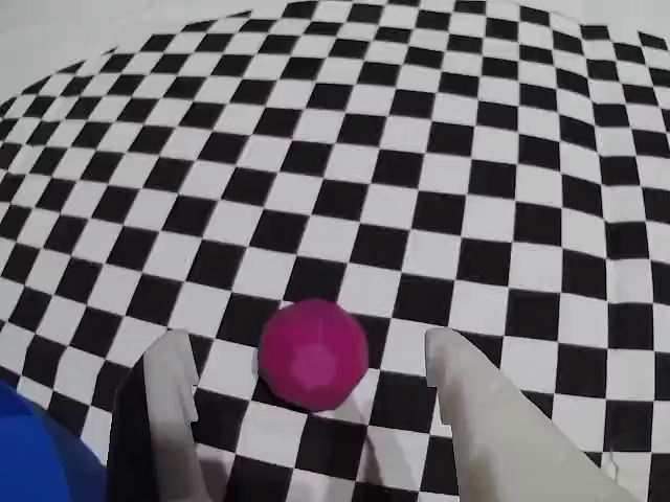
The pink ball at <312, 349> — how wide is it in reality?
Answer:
3.3 cm
